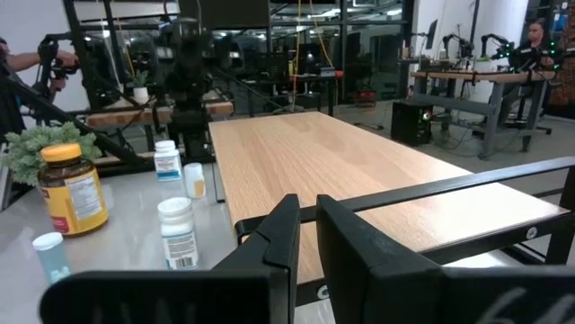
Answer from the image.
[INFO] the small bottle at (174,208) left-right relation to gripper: Left
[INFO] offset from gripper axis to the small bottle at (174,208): 5.6in left and 4.6in down
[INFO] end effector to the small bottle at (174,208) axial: 8.2in
